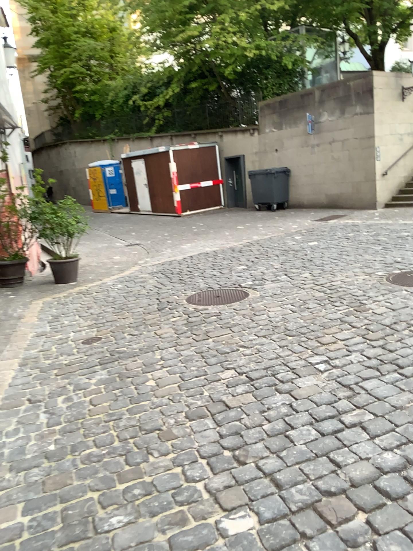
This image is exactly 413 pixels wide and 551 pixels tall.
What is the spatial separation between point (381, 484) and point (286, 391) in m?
0.92

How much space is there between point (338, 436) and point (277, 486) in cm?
48

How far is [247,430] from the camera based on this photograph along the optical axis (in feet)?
8.17

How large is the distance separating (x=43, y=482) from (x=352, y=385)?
1.84m

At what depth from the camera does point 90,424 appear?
271 cm

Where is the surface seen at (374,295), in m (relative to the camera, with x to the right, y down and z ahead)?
(1.66, 0.21, 4.55)

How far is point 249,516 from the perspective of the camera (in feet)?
6.20

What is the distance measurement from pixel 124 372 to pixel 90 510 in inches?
55.2

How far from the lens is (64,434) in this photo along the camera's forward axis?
2623mm

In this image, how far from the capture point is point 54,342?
4188 millimetres

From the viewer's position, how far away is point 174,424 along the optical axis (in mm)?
2633

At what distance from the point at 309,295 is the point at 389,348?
5.07ft

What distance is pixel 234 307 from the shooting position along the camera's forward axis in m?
4.68

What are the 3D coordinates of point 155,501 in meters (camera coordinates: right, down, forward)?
(-0.23, 1.02, 2.04)

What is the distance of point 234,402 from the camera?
280cm

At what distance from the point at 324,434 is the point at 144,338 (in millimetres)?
2083

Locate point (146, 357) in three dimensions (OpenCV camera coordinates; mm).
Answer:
(-485, 663, 3629)

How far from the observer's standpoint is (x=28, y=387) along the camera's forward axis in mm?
3285
